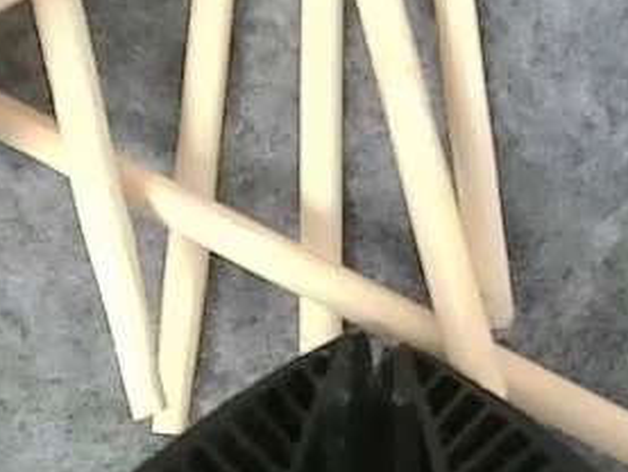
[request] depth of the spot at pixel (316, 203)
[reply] Approximately 5.5 inches
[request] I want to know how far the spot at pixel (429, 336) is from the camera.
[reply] Approximately 5.2 inches
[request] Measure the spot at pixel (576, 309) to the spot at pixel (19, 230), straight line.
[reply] Approximately 3.0 inches
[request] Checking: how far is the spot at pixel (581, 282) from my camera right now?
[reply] Approximately 5.3 inches
